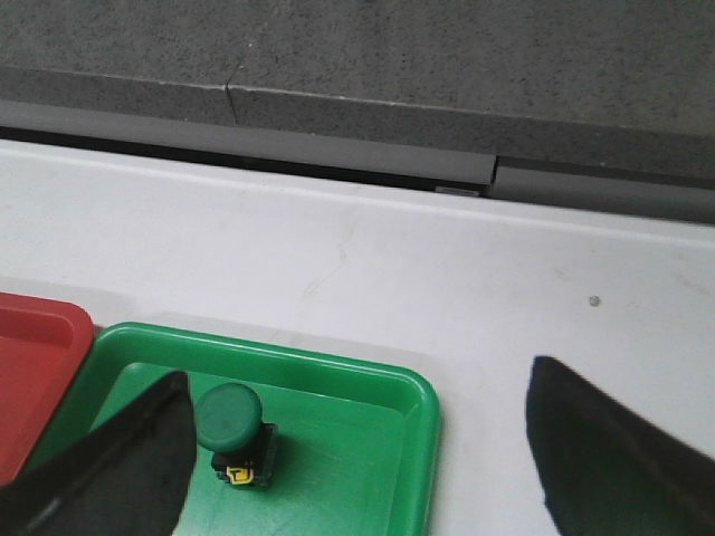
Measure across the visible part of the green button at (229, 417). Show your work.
Actual span: about 3.6 cm
Edges: (225, 384), (233, 450)
Span in the image = sqrt((233 - 225)^2 + (450 - 384)^2) = 66 px
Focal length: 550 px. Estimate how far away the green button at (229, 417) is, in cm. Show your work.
Depth = focal length * actual span / span in the image = 550 * 3.6 / 66 = 30.0 cm
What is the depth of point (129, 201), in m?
0.52
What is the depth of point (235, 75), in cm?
46.0
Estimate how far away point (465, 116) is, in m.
0.42
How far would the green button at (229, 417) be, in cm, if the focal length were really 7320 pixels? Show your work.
Depth = focal length * actual span / span in the image = 7320 * 3.6 / 66 = 399.3 cm
